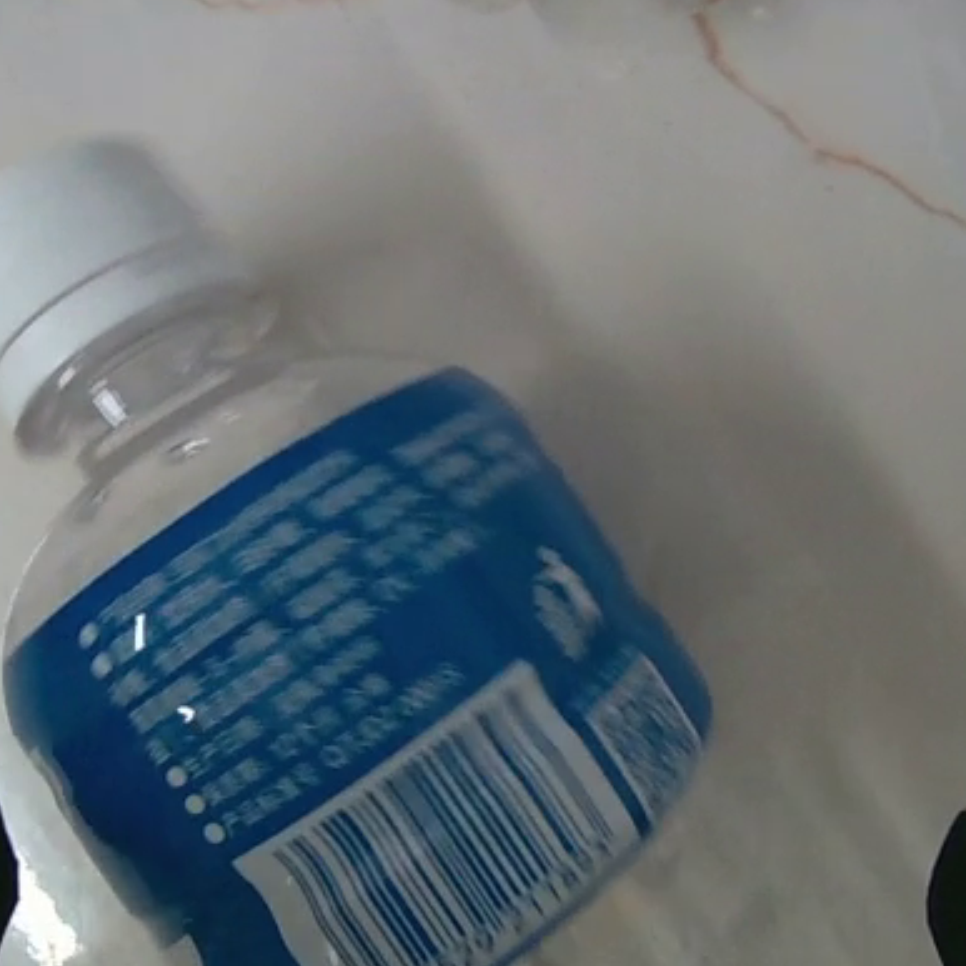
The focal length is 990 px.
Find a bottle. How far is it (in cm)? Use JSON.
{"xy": [354, 706], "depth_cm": 7.8}
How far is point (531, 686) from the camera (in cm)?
7.9
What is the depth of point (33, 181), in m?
0.099
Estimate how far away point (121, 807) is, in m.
0.083
